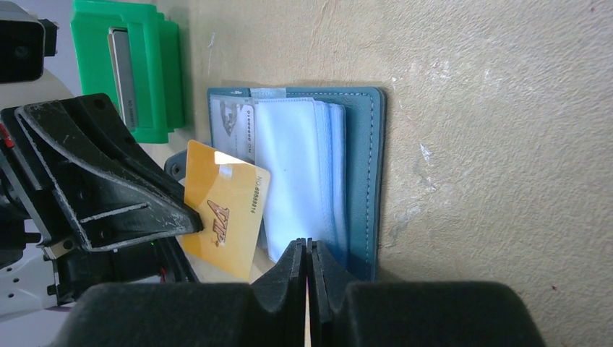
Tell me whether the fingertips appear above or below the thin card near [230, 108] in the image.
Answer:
Below
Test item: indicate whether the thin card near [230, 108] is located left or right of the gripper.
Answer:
Left
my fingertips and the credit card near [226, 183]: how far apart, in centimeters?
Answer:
6.3 centimeters
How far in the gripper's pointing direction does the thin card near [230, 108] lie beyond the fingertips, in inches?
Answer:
3.3 inches
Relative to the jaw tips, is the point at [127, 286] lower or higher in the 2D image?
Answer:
Lower
